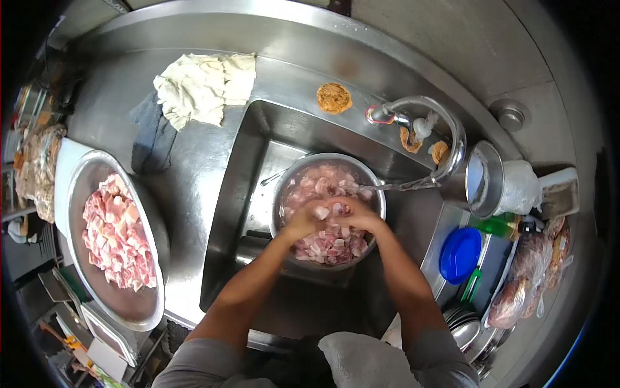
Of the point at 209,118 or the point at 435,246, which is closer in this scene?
the point at 209,118

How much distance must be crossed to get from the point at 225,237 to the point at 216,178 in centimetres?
28.6

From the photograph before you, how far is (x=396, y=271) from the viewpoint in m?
0.39

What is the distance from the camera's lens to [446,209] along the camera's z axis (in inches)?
16.66

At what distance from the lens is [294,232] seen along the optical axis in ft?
1.61

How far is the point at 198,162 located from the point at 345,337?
1.344 feet

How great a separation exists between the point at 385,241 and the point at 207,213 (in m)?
0.39

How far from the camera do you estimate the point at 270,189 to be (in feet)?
2.39

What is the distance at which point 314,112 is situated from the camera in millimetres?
373

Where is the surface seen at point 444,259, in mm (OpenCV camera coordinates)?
(366, 165, 414)

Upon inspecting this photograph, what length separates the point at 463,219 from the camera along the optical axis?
42.9 centimetres

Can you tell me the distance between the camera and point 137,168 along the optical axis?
0.32 metres

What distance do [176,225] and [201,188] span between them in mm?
106

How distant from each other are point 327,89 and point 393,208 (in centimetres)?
44.4

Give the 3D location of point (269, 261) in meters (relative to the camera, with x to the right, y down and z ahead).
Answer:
(-0.081, 0.143, 0.421)

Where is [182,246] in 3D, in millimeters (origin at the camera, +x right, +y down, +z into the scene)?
(-272, 109, 368)

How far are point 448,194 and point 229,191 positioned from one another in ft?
1.93

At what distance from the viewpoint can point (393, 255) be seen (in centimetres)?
40.2

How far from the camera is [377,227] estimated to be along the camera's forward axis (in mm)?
446
